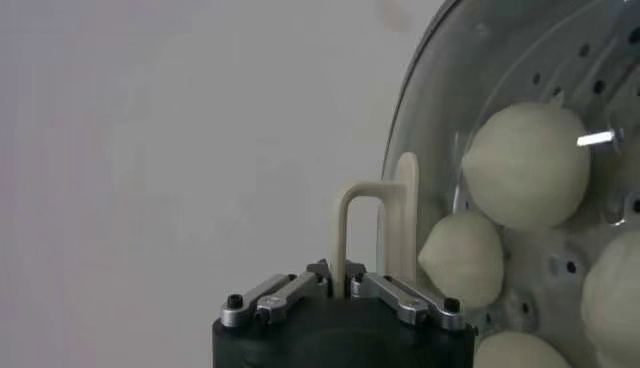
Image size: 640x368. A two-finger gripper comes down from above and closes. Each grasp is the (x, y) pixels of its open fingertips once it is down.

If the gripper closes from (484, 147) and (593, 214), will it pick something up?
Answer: Yes

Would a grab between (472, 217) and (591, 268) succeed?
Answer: No

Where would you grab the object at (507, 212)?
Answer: [[503, 235], [527, 90]]

